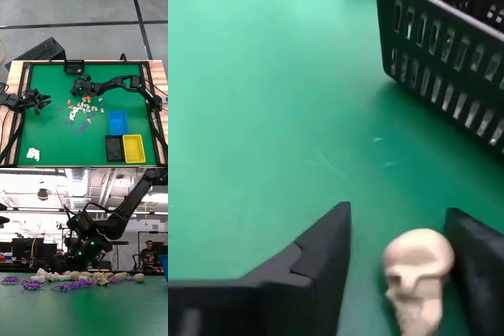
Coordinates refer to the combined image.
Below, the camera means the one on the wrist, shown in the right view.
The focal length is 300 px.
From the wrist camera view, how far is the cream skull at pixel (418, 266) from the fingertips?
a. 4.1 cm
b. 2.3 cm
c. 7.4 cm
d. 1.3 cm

b.

